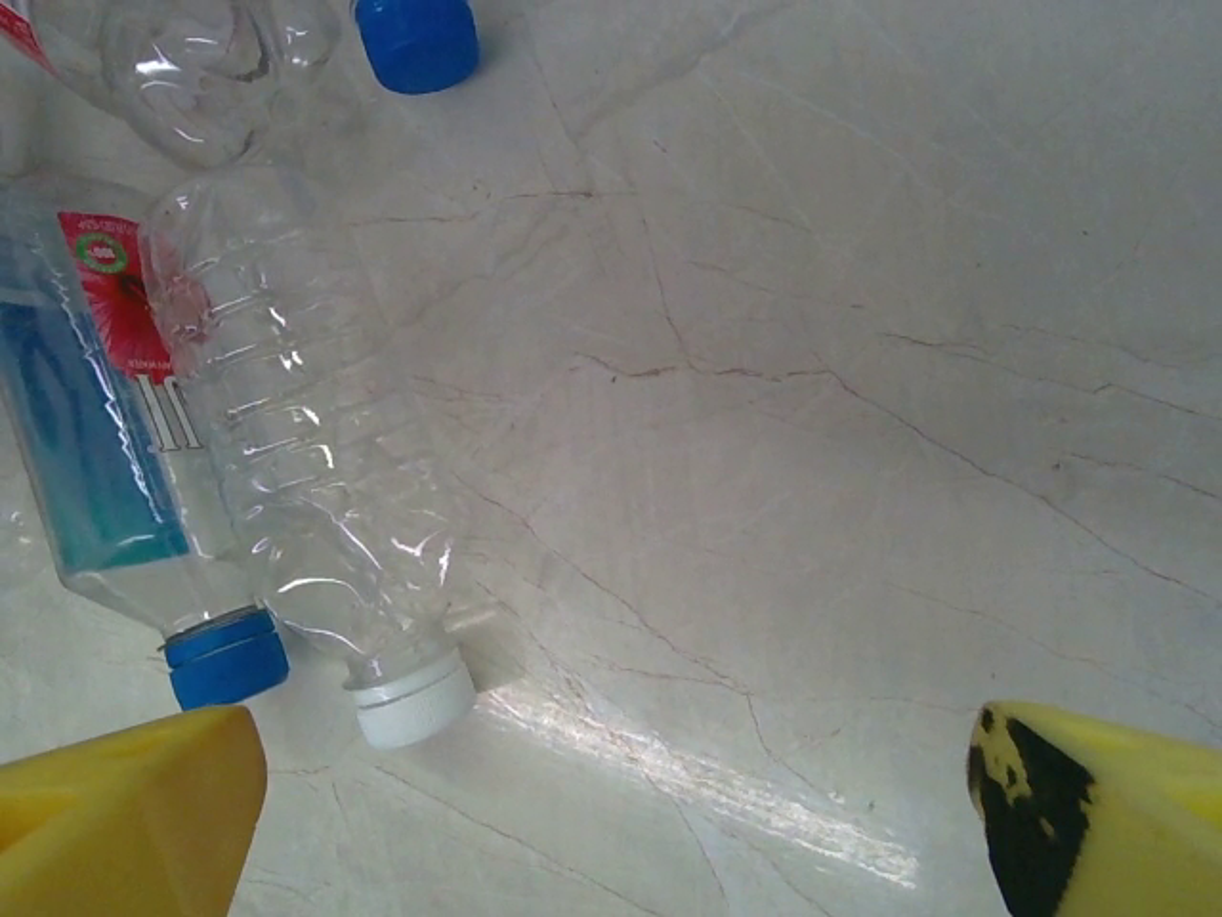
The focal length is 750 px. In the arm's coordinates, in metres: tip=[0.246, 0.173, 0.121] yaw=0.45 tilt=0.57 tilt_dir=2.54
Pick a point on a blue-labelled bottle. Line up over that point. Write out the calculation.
Blue-labelled bottle: pixel (86, 459)
Where the gripper would land: (737, 605)
Error right in the image ≈ -0.169 m
Error up in the image ≈ 0.041 m
Image right, in the arm's axes = (cos(yaw), sin(yaw)) = (cos(0.45), sin(0.45)) = (0.900, 0.435)
Image up, in the arm's axes = (-sin(yaw), cos(yaw)) = (-0.435, 0.900)
Move = error right × image right + error up × image up = -0.169 × (0.900, 0.435) + 0.041 × (-0.435, 0.900) = (-0.170, -0.037) m
Goal = tip + move = (0.246, 0.173) + (-0.170, -0.037) = (0.076, 0.136) m
Distance to move = √((-0.170)² + (-0.037)²) = 0.174 m
Lined up already (within 0.02 m)? 0.174 ≥ 0.02, so no
